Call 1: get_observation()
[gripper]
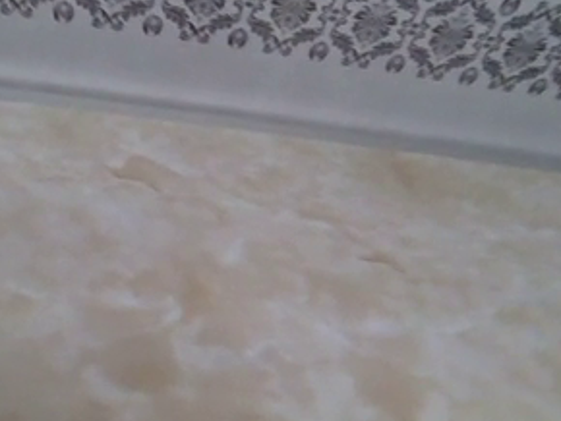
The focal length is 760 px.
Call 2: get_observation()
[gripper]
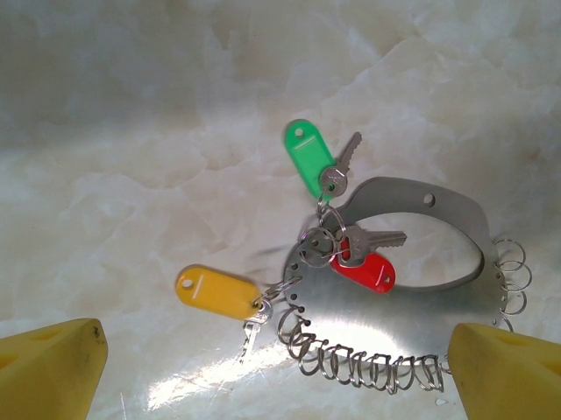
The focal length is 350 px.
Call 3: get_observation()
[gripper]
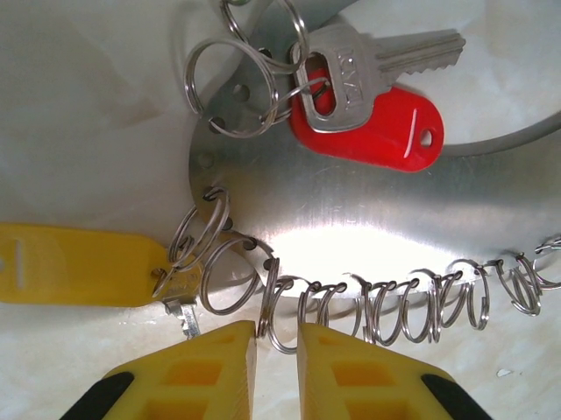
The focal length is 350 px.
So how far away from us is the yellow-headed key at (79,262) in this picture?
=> Roughly 8.8 centimetres
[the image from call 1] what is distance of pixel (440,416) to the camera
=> Roughly 40.6 centimetres
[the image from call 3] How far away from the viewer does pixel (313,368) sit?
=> Roughly 6.7 centimetres
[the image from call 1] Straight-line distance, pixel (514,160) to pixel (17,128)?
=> Roughly 38.6 centimetres
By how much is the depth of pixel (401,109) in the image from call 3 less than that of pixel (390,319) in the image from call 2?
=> 13.2 centimetres
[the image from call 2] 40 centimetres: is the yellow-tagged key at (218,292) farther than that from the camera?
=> No
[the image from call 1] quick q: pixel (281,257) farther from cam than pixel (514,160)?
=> No
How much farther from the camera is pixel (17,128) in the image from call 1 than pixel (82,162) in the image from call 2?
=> 29.0 centimetres
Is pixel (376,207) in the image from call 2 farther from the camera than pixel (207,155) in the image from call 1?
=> No
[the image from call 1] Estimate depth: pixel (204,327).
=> Roughly 39.4 centimetres
